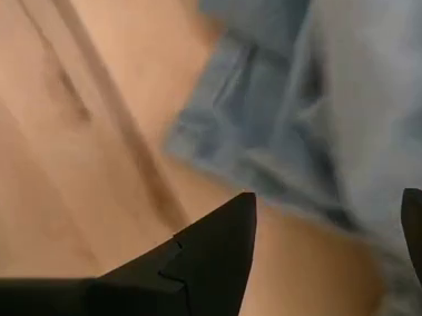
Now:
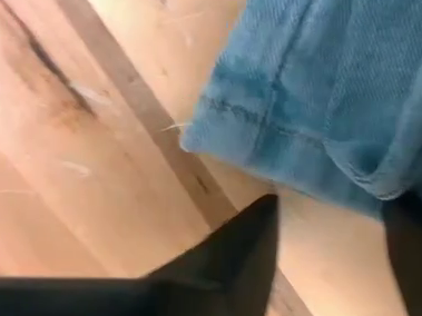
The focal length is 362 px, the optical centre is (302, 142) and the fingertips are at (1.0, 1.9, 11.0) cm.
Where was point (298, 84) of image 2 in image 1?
[223, 117]
